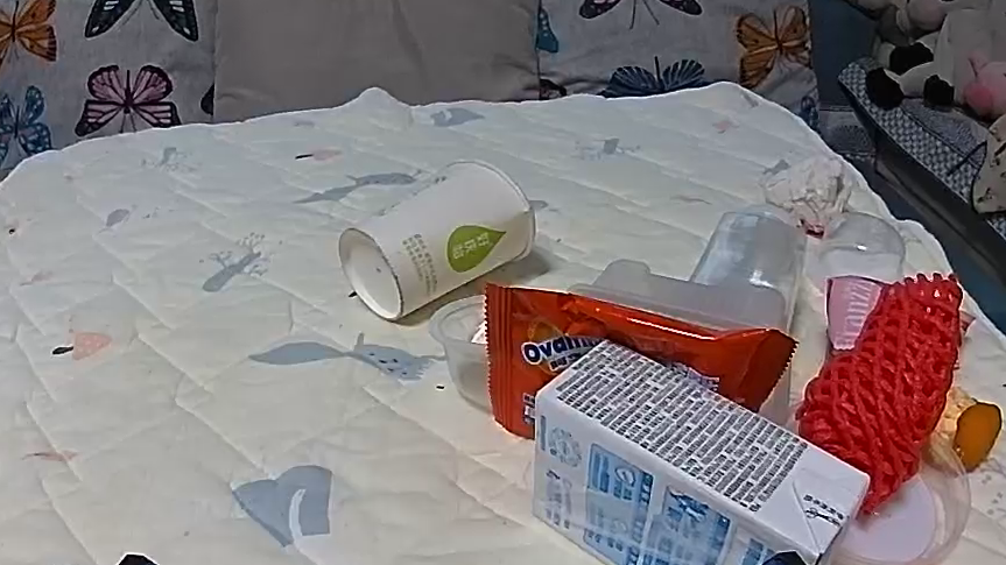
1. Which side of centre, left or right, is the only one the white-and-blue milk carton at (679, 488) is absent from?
left
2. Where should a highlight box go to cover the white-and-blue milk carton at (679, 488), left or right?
right
